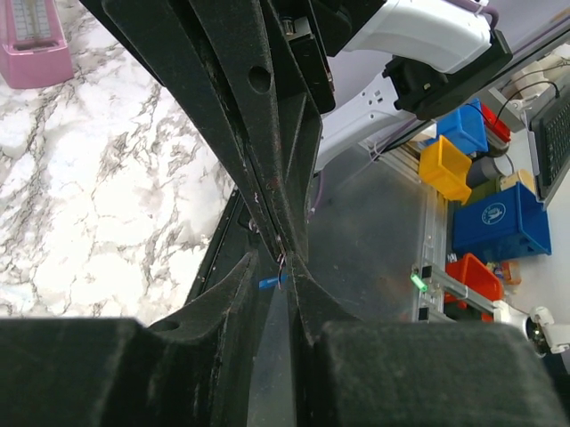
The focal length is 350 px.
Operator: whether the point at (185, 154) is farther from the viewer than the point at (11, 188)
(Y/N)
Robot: Y
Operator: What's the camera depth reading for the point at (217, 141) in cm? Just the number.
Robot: 14.1
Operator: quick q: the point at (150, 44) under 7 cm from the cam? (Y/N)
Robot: N
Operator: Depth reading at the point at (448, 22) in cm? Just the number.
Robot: 31.0
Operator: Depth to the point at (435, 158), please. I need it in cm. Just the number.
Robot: 97.8
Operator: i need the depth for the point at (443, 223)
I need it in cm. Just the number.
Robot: 99.3
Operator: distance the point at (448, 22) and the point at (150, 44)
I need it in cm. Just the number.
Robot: 29.3
